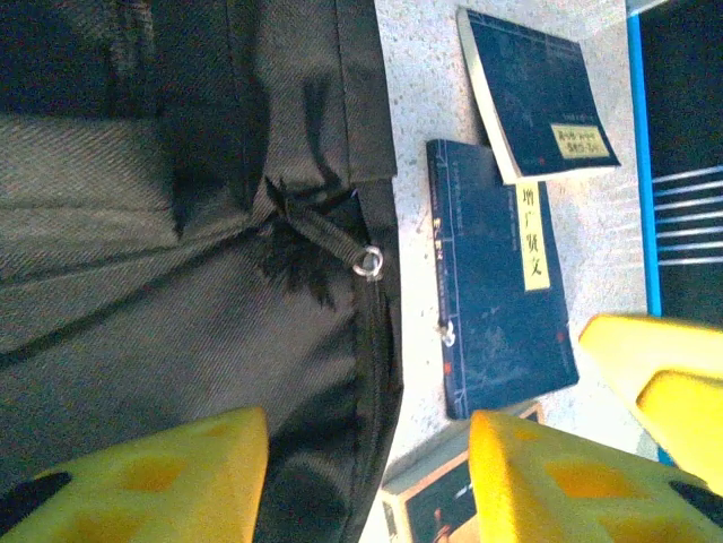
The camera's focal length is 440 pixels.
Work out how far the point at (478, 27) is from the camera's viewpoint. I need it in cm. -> I'd say 32.2 centimetres.
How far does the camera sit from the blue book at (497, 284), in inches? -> That's 12.3 inches.
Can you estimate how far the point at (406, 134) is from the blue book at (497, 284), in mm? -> Straight line: 122 millimetres.
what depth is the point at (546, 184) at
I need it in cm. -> 39.1 centimetres or so.
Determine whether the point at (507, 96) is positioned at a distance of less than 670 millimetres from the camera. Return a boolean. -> True
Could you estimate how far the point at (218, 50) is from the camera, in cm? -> I'd say 15.2 centimetres.
